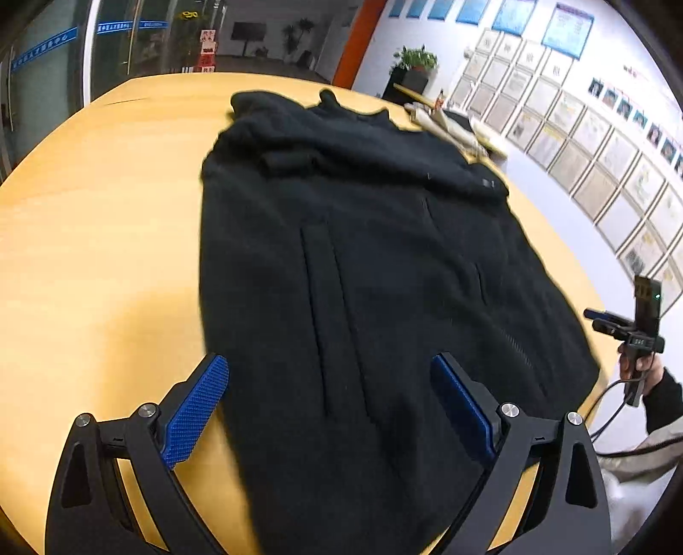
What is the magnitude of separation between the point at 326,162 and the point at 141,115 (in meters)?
0.406

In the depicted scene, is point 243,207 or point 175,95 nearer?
point 243,207

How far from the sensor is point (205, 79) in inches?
22.28

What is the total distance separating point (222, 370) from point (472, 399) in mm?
103

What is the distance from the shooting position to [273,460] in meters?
0.109

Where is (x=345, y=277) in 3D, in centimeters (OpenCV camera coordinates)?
(1.2, -0.5, 19.8)

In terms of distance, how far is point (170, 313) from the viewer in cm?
15.1

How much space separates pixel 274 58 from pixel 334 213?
24.057 ft

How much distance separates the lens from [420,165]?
34.1 cm

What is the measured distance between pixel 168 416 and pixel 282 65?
7.224m

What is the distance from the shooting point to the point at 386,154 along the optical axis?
1.039 ft

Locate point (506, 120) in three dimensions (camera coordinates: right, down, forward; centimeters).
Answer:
(143.8, -132.3, 148.8)

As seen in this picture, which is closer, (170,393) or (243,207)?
(170,393)

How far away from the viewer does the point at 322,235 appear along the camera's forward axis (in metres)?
0.221

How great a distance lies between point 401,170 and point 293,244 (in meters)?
0.211

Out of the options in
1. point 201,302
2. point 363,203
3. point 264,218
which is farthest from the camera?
point 363,203

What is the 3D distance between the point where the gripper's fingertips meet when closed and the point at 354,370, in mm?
31

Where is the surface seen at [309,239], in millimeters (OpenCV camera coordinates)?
(-17, -36, 214)

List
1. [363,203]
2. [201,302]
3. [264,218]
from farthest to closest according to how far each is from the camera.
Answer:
1. [363,203]
2. [264,218]
3. [201,302]

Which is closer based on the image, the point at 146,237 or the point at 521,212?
the point at 146,237

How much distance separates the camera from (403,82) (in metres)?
2.242

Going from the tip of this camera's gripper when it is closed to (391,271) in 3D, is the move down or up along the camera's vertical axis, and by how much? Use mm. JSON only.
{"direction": "up", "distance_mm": 45}

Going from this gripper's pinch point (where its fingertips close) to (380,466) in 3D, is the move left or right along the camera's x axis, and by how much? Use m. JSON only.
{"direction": "right", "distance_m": 0.028}

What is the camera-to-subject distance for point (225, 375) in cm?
11.2

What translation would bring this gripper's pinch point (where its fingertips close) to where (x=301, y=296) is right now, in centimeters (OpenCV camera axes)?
(-1.9, -2.6, 4.6)

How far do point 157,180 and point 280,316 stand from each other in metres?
0.214

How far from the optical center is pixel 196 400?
79mm
